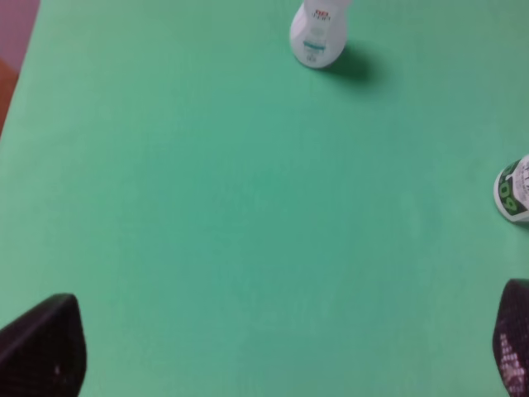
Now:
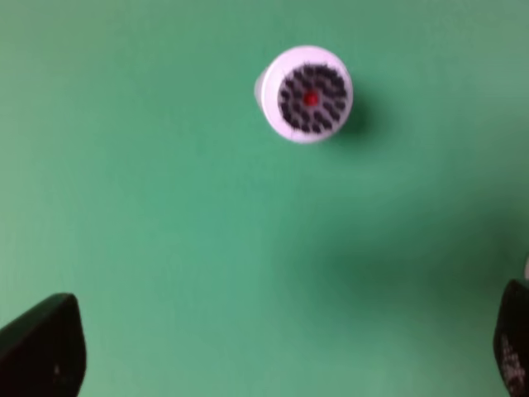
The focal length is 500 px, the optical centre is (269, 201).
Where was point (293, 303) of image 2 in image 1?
[306, 203]
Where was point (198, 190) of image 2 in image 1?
[239, 107]
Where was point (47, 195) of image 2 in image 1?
[126, 98]
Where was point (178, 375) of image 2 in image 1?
[202, 257]
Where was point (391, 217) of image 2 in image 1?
[386, 142]
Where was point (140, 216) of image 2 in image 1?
[193, 121]
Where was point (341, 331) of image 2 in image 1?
[344, 232]
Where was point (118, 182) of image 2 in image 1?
[181, 95]
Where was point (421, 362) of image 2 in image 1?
[413, 268]
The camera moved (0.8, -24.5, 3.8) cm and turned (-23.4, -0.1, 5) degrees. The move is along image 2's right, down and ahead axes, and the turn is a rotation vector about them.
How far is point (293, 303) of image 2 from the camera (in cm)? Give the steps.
Match in image 1: (306, 203)
Lens distortion: small
Without the rotation = (306, 203) rotated by (23.4, 0.1, -5) degrees = (301, -16)
Parallax in y = -16 - 303 = -319 px
Pixels from centre = -16 - 201 = -217 px
Depth = (focal length × move down - pixels from centre × move ahead) / parallax = (500 × (-24.5) - (-217) × 3.8) / (-319) = (-12250 - (-824.6)) / (-319) = -11425.4 / (-319) = 35.8 cm
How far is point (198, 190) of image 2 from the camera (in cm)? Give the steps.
Match in image 1: (239, 107)
Lens distortion: small
Without the rotation = (239, 107) rotated by (23.4, 0.1, -5) degrees = (215, -133)
Parallax in y = -133 - 190 = -323 px
Pixels from centre = -133 - 201 = -334 px
Depth = (focal length × move down - pixels from centre × move ahead) / parallax = (500 × (-24.5) - (-334) × 3.8) / (-323) = (-12250 - (-1269.2)) / (-323) = -10980.8 / (-323) = 34.0 cm
